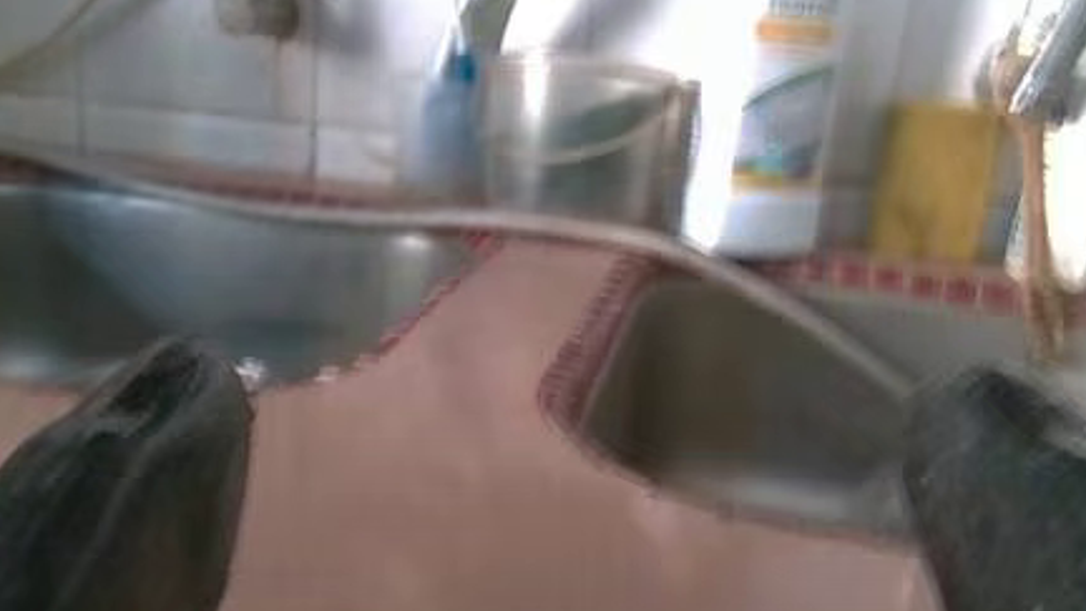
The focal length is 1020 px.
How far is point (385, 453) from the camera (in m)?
0.31
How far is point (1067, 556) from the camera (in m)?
0.07
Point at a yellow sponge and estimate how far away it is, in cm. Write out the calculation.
Location: (941, 182)
Edges: (924, 260), (949, 104)
Size in pixels = √((949 - 924)² + (260 - 104)²) = 158 px
True size ≈ 9.1 cm
Depth = focal length · true size / size in pixels = 1020 · 9.1 / 158 = 58.7 cm
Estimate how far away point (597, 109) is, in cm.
55.5
